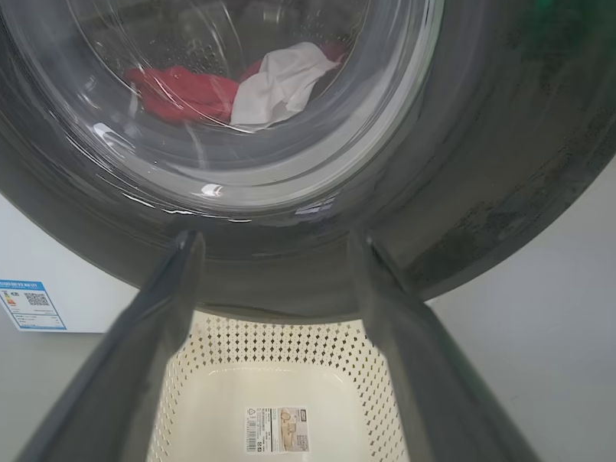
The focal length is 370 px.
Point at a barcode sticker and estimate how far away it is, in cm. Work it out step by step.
Location: (278, 434)
Edge pixels: (245, 430), (308, 430)
Size in the image = 308 - 245 = 63 px
Actual size ~ 8.0 cm
Distance = focal length * actual size / size in the image = 370 * 8.0 / 63 = 47.0 cm
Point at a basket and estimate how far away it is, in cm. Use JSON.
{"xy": [250, 367], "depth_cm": 53.0}
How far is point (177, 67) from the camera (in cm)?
40.5
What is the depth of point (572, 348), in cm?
59.5
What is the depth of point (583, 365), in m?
0.57
